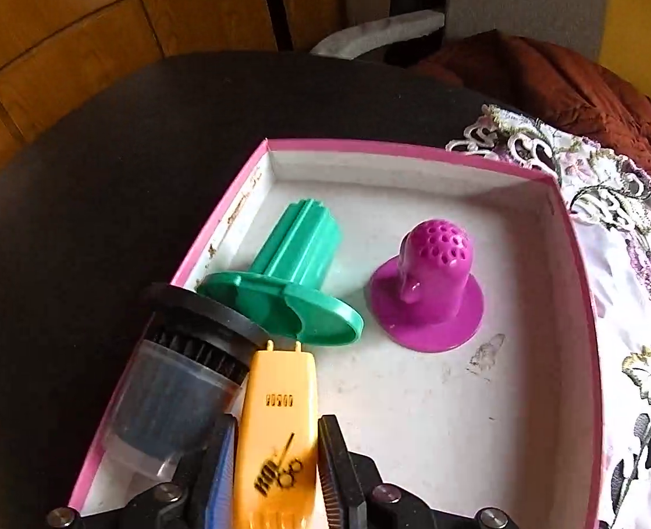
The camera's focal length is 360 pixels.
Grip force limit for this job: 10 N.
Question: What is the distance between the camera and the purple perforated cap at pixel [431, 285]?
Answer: Approx. 14.1 cm.

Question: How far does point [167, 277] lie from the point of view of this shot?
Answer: Approx. 20.0 cm.

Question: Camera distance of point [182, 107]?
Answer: Approx. 37.1 cm.

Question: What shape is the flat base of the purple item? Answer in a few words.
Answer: Round, like a disc.

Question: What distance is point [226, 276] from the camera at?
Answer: Approx. 14.3 cm.

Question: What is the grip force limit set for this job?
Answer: The grip force limit is 10 N.

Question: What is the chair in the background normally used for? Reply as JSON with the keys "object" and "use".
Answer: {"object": "chair", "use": "sitting on"}

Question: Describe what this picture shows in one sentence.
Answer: A gripper holds a yellow plastic item with two metal prongs over a white tray with a pink rim, which contains a green plastic piece, a purple piece with a dimpled top and a clear container with a black top, all on a dark table beside a floral cloth.

